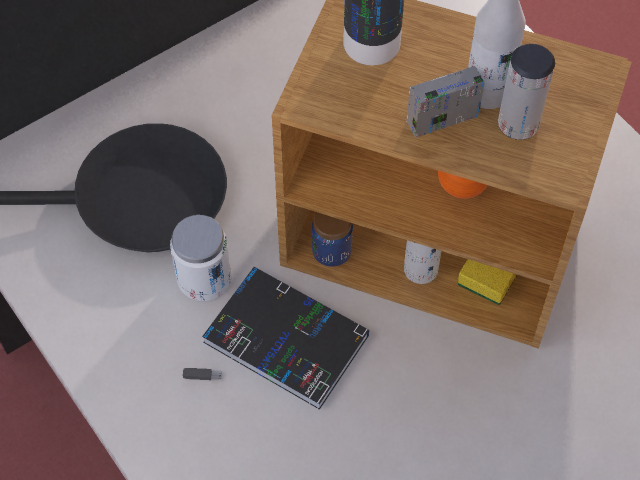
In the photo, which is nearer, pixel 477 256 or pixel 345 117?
pixel 345 117

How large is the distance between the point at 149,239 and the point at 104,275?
0.09m

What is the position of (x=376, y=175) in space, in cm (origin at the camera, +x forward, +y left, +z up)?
(181.4, -8.1, 9.2)

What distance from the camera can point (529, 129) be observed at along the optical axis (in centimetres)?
158.9

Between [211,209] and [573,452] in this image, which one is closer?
[573,452]

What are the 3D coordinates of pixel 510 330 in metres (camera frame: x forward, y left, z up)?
(1.903, -0.286, -0.136)

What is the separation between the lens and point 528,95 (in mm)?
1526

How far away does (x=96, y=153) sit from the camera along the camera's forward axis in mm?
2033

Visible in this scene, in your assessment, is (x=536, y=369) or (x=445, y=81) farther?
(x=536, y=369)

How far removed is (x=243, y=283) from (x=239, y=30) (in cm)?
51.4

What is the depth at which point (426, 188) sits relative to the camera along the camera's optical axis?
5.914ft

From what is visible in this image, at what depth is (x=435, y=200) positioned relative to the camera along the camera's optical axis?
5.881 feet

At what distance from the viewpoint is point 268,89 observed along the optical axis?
2146mm

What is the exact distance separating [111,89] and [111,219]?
26.1 cm

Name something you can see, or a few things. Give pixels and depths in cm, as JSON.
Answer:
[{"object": "can", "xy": [526, 91], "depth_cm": 152.0}, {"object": "book", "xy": [286, 337], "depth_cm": 188.7}]

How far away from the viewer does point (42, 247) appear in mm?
1990

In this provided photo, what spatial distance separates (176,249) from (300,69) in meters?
0.34

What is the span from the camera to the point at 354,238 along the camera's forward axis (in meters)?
1.98
